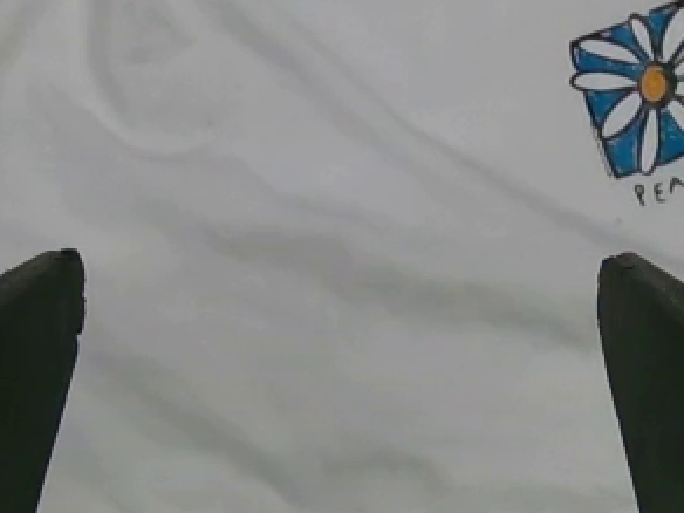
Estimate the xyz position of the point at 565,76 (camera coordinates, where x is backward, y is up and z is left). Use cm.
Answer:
(-40.8, 8.2, -10.2)

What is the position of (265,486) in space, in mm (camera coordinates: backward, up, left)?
(-357, -85, 28)

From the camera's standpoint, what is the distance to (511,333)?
1.276 ft

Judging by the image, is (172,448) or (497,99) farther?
(497,99)

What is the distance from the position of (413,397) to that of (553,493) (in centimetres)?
7.7

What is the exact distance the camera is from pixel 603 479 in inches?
15.79

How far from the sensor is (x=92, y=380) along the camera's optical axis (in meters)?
0.34

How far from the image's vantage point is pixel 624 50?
418mm

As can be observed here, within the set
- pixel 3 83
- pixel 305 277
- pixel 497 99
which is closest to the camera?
pixel 3 83

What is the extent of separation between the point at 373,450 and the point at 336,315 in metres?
0.06

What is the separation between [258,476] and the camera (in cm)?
35.6

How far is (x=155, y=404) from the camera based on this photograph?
345mm

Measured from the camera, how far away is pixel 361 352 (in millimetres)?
369

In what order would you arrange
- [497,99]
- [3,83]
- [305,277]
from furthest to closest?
[497,99] → [305,277] → [3,83]

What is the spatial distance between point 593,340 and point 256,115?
176 mm

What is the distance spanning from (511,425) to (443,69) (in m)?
0.15

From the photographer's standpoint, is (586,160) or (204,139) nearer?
(204,139)

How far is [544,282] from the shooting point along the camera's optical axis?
1.296 feet

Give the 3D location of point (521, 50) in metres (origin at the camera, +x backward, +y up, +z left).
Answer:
(-0.401, 0.092, -0.080)

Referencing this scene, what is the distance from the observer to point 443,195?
383 millimetres

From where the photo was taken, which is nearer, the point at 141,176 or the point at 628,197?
the point at 141,176

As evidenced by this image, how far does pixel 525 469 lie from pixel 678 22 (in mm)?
220

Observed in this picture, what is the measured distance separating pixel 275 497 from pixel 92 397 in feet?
0.26
